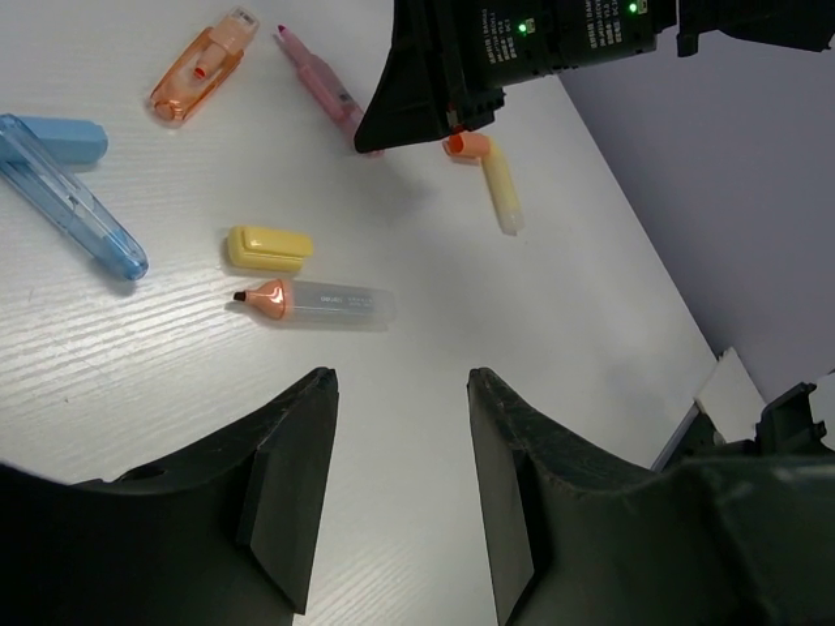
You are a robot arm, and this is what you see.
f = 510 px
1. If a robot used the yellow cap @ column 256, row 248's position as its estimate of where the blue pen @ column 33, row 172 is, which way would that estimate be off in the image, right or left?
Right
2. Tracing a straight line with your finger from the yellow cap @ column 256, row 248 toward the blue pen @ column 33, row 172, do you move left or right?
Left
